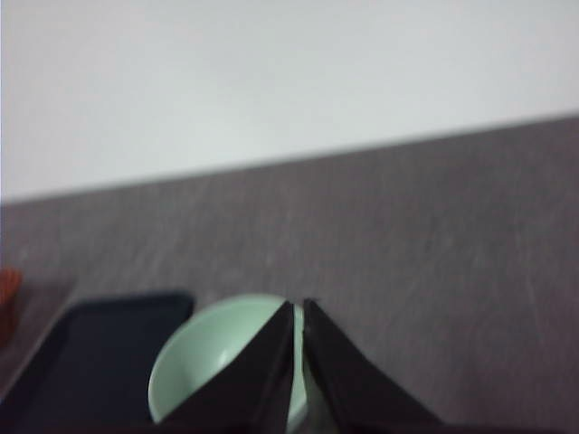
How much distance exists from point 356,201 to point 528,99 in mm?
324

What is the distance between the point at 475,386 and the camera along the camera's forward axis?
325 millimetres

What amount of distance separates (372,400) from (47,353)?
0.47 metres

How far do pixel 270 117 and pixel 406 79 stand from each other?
0.22 m

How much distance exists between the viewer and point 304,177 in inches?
25.90

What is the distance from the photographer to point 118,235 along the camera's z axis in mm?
618

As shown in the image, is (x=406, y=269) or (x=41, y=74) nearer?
(x=406, y=269)

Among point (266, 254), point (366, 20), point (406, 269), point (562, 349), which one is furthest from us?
point (366, 20)

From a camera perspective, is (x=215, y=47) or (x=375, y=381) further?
(x=215, y=47)

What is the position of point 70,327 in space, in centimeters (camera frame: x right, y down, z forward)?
(-25.8, 12.7, 46.7)

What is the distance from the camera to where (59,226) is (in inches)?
26.78

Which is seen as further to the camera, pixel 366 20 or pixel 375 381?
pixel 366 20

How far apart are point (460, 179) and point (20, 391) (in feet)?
1.87

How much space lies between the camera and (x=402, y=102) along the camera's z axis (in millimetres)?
650

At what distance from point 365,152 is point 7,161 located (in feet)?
2.13

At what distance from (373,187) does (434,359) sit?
291 mm

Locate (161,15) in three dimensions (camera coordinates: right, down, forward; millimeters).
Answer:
(-196, -289, 594)

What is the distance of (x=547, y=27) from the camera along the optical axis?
0.57 m

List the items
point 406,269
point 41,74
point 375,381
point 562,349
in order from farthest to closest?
point 41,74 > point 406,269 > point 562,349 > point 375,381

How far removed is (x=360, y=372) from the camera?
0.08m

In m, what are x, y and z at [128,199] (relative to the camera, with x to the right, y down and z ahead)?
(-0.294, -0.029, 0.714)

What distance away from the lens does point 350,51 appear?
610 millimetres

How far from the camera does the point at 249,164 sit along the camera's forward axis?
735mm
